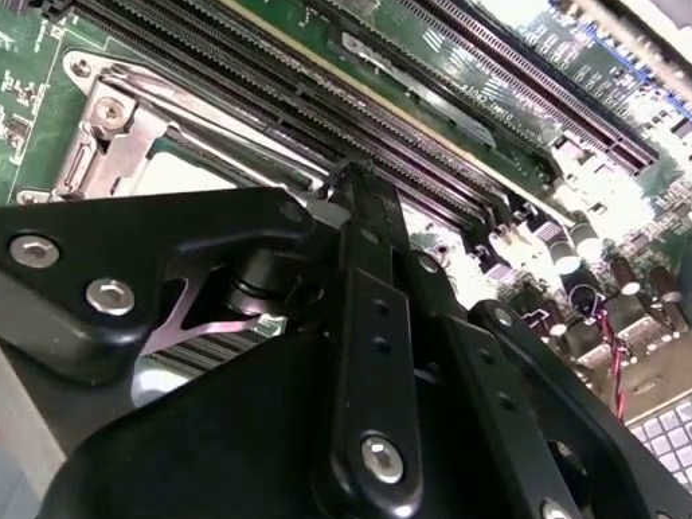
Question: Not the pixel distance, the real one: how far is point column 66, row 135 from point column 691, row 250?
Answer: ~209 millimeters

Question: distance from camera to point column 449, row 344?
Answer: ~94 millimeters

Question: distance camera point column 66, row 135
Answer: ~157 millimeters

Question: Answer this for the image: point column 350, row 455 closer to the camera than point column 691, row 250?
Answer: Yes

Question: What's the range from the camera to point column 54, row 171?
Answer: ~165 millimeters

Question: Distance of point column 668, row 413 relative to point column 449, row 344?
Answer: ~133 millimeters

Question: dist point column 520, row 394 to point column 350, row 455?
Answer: ~38 millimeters

